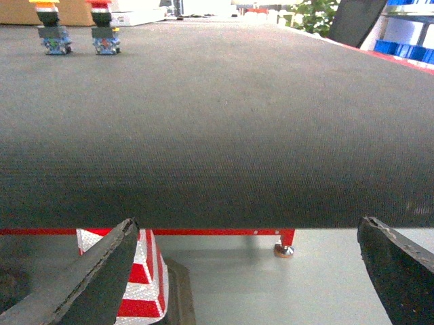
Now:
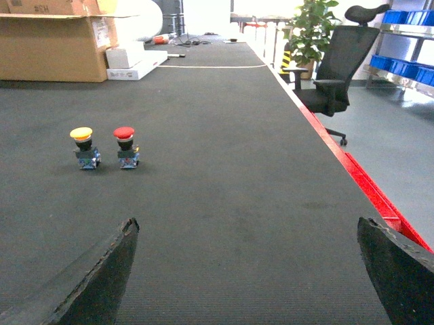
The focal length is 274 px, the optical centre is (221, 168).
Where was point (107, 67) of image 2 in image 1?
hidden
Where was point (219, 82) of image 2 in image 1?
[219, 27]
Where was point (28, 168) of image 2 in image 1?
out of view
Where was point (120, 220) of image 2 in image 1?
[86, 76]
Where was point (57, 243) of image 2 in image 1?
out of view
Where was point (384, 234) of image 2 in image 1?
on the gripper
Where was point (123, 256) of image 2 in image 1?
on the gripper
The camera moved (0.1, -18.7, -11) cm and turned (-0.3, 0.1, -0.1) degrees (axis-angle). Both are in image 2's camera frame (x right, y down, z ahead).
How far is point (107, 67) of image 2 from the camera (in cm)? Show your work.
Same point in image 1: hidden, so can't triangulate
Depth ≈ 116.5 cm
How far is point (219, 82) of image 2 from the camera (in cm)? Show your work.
Same point in image 1: (219, 27)
Lens distortion: small
Without the rotation = (219, 27) rotated by (0.3, -0.1, 0.1) degrees = (219, 25)
Shift in y = 25 − 82 = -57 px
Pixels from centre = 25 − 168 = -143 px
Depth = (focal length × move down − pixels from centre × move ahead) / shift = (274 × (-18.7) − (-143) × (-11)) / (-57) = (-5123.8 − 1573) / (-57) = -6696.8 / (-57) = 117.5 cm
